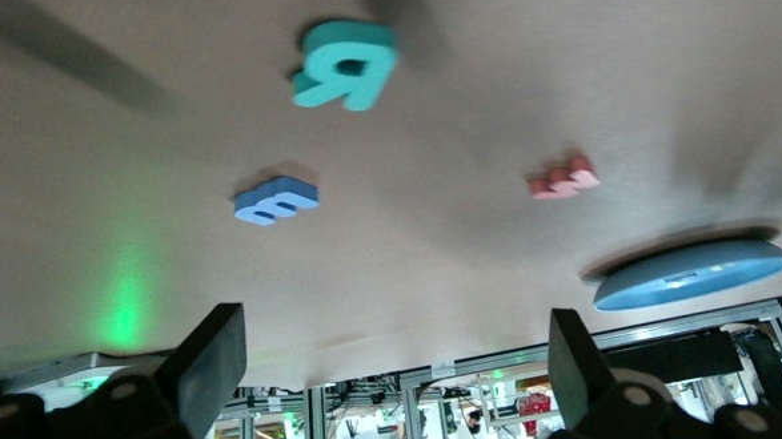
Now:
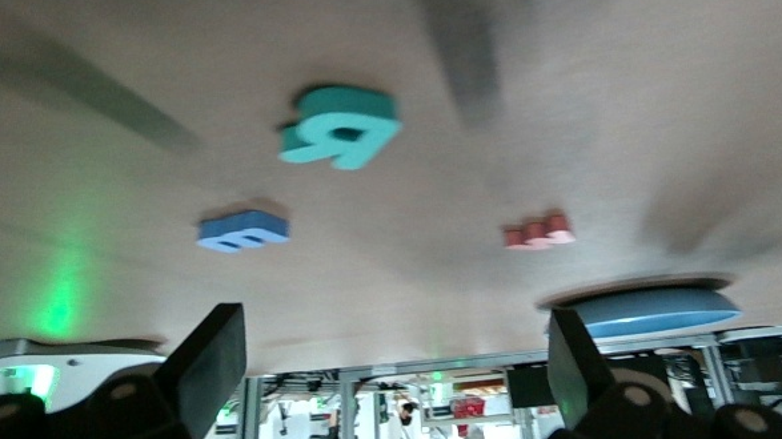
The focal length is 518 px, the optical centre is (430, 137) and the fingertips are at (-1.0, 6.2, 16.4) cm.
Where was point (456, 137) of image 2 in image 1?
[459, 66]
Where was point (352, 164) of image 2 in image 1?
[363, 103]
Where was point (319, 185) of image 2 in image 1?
[337, 135]
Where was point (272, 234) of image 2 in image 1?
[303, 199]
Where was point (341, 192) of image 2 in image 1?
[359, 141]
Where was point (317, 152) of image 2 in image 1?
[327, 91]
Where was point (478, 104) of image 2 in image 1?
[471, 27]
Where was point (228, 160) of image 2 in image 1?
[249, 117]
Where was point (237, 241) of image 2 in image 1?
[271, 210]
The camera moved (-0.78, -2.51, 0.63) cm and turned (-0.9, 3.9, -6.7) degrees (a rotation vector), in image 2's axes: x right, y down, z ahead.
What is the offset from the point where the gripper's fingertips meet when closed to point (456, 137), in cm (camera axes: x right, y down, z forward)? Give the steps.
Match in image 1: (459, 66)
Lens distortion: small
With the camera's turn undone = (459, 66) rotated by (0.9, -3.9, 6.7) degrees = (432, 60)
Disparity in y = 60 - 137 = -77 px
Pixels from centre = 60 - 137 = -77 px
Depth = (focal length × move down - pixels from centre × move ahead) / disparity = (518 × (-2.51) - (-77) × 0.63) / (-77) = (-1300.18 - (-48.51)) / (-77) = -1251.67 / (-77) = 16.3 cm
Right of the camera = (x - centre x) × depth / focal length = (456 - 430) × 16.3 / 518 = 0.8 cm
Down from the camera = (y - centre y) × depth / focal length = (137 - 137) × 16.3 / 518 = 0.0 cm
Offset = (right, down, depth) - fingertips = (0.8, 0.0, 16.3) - (-1.0, 6.2, 16.4) = (1.8, -6.2, -0.1) cm
Would closing now pinch that exact spot? no
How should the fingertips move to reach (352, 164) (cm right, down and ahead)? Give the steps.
Match in image 1: (363, 103)
Lens distortion: small
With the camera's turn undone = (363, 103) rotated by (0.9, -3.9, 6.7) degrees = (332, 85)
Disparity in y = 85 - 164 = -79 px
Pixels from centre = 85 - 137 = -52 px
Depth = (focal length × move down - pixels from centre × move ahead) / disparity = (518 × (-2.51) - (-52) × 0.63) / (-79) = (-1300.18 - (-32.76)) / (-79) = -1267.42 / (-79) = 16.0 cm
Right of the camera = (x - centre x) × depth / focal length = (352 - 430) × 16.0 / 518 = -2.4 cm
Down from the camera = (y - centre y) × depth / focal length = (164 - 137) × 16.0 / 518 = 0.8 cm
Offset = (right, down, depth) - fingertips = (-2.4, 0.8, 16.0) - (-1.0, 6.2, 16.4) = (-1.4, -5.4, -0.4) cm
Would closing now pinch that exact spot? no
